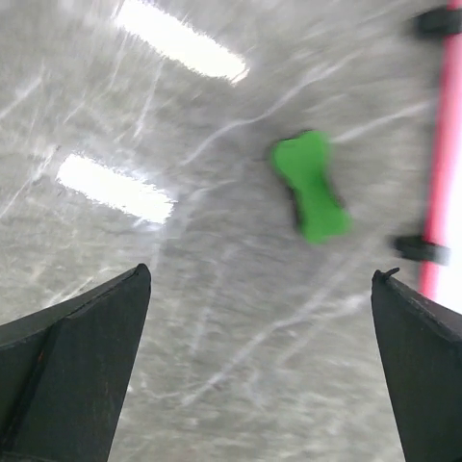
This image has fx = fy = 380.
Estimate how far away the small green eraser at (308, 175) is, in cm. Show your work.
Physical size ~ 7.1 cm
Endpoints: (294, 138), (331, 235)
Size in pixels = sqrt((331 - 294)**2 + (235 - 138)**2) = 104 px
Distance = focal length * physical size / size in pixels = 380 * 7.1 / 104 = 25.9 cm
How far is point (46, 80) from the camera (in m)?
0.220
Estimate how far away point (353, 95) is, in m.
0.250
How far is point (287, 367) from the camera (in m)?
0.320
